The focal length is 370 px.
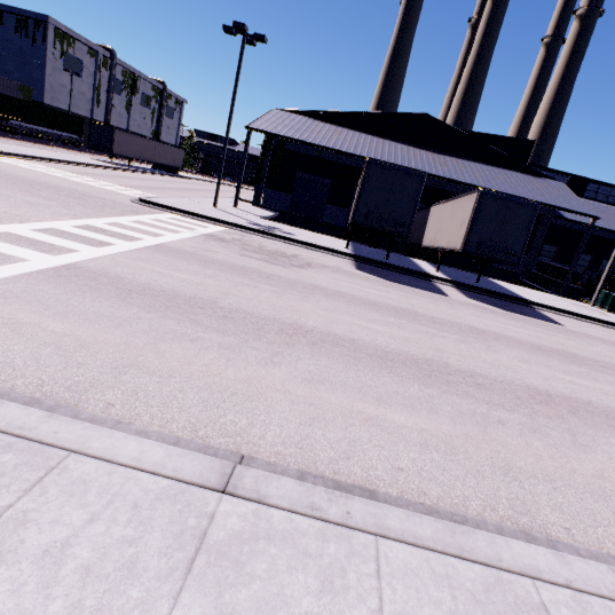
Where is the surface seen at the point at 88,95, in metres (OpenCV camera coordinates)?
(-35.24, -34.40, 58.85)

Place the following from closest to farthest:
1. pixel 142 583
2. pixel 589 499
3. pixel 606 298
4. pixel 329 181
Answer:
pixel 142 583 < pixel 589 499 < pixel 606 298 < pixel 329 181

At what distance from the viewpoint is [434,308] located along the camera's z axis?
12.1 meters

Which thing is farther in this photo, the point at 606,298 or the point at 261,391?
the point at 606,298

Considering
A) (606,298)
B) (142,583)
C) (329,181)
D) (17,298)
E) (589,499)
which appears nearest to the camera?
(142,583)

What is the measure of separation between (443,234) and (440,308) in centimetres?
802

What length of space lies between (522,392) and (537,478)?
2.88 metres

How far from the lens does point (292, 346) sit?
6.62 meters

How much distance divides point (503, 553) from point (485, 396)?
3822 millimetres

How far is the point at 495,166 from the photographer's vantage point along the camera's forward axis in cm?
2797

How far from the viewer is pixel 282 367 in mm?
5807

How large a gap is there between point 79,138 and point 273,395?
58.6 metres

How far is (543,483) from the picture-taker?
4527 millimetres

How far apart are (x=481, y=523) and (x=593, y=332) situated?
1543 centimetres

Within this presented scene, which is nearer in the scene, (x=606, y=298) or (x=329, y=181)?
(x=606, y=298)

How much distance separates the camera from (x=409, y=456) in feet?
14.6

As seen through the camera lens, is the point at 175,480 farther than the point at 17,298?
No

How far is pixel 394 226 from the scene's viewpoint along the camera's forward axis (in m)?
15.4

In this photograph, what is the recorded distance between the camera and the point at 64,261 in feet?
26.2

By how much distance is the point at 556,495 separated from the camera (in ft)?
14.4

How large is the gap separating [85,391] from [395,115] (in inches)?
1197

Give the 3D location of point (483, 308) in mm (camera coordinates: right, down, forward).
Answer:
(6973, 11, 14179)

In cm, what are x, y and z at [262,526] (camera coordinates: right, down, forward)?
(-32, 161, 284)
